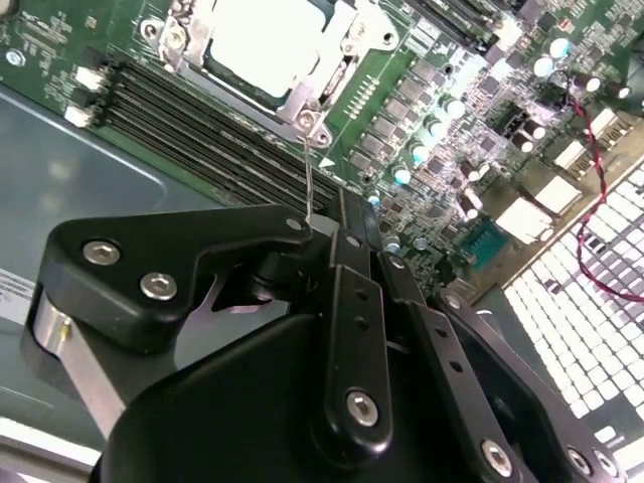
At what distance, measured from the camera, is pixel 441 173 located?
21.4 centimetres

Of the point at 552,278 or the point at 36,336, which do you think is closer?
the point at 36,336

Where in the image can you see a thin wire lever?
(307,166)

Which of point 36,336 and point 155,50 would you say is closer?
point 36,336

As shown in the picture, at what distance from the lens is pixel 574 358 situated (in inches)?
6.05

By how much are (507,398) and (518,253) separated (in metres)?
0.13

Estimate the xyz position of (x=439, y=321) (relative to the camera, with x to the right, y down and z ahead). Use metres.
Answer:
(0.030, 0.021, 0.100)

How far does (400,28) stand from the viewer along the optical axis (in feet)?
0.59

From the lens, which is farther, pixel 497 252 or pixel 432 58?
pixel 497 252

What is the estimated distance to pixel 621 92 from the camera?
0.18 m

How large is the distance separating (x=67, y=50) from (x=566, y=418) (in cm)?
24.2

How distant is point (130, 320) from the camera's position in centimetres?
6.8

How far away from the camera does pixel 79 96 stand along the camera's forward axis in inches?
7.17

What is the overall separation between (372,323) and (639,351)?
111 mm

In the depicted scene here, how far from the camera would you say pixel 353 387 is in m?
0.07

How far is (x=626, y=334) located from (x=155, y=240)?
0.521ft

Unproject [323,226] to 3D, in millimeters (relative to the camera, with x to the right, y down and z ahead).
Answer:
(1, -4, 131)

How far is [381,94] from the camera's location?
194mm
